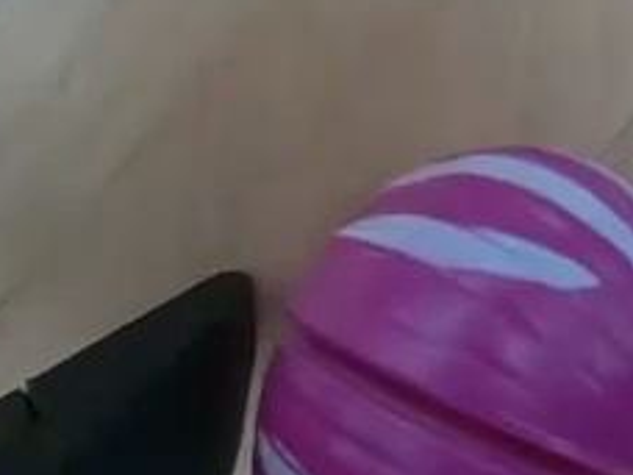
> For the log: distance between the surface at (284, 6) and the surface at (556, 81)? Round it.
approximately 3 cm
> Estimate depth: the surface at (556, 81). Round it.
approximately 11 cm
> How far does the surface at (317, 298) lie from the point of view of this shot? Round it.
approximately 9 cm
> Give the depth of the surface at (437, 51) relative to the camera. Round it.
approximately 11 cm
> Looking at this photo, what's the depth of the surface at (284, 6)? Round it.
approximately 10 cm
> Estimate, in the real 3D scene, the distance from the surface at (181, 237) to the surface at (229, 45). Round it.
approximately 2 cm
